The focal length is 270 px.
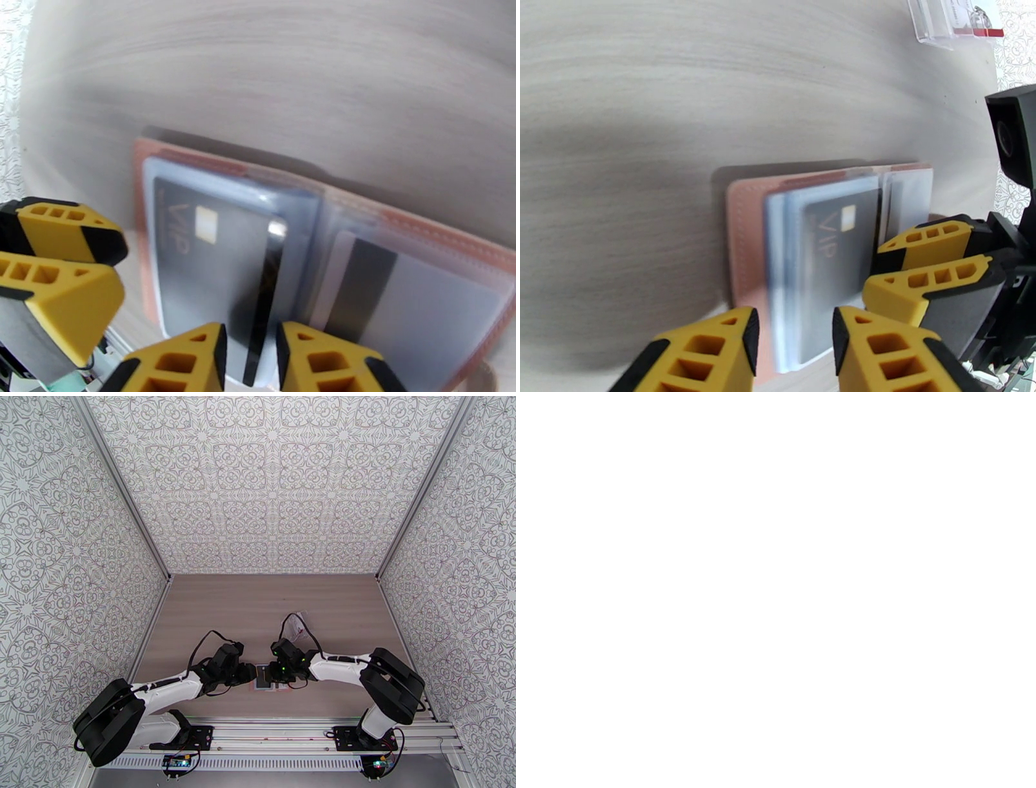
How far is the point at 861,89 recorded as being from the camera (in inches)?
5.29

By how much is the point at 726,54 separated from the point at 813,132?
0.05 meters

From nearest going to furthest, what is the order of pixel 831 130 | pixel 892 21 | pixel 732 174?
pixel 732 174 < pixel 831 130 < pixel 892 21

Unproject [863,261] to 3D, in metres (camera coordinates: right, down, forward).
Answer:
(0.040, 0.036, 0.133)

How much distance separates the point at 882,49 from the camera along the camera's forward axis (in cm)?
14.3

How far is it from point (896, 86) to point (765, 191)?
0.392 feet

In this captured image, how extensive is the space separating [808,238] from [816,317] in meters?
0.04

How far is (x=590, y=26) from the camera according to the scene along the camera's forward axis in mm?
54

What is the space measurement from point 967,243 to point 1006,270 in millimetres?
40

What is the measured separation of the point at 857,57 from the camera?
0.13m

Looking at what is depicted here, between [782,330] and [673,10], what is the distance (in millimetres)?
134

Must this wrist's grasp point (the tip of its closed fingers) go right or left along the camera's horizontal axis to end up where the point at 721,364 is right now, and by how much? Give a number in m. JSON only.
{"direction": "left", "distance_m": 0.018}

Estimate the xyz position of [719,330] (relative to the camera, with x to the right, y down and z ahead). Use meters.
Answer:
(-0.019, 0.041, 0.070)

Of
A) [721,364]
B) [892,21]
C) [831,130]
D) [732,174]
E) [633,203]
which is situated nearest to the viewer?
[721,364]

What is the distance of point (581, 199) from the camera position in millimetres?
64

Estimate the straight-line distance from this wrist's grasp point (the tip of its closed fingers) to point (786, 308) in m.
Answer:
0.02

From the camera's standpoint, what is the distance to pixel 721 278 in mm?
99

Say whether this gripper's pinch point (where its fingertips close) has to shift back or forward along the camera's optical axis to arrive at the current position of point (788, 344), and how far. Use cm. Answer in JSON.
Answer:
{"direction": "forward", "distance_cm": 2.1}

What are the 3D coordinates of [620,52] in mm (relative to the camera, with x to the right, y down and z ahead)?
(-52, -43, 64)

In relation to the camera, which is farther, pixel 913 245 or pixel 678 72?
pixel 913 245

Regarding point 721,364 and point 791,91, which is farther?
point 791,91

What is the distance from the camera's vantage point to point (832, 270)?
0.12 metres

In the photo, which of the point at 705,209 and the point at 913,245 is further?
the point at 913,245

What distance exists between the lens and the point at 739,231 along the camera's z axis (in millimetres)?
95

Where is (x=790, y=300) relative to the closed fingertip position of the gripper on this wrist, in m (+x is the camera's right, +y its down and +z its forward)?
(-0.001, -0.003, 0.015)

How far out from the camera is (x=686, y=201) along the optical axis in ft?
0.28

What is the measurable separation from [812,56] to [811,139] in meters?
0.04
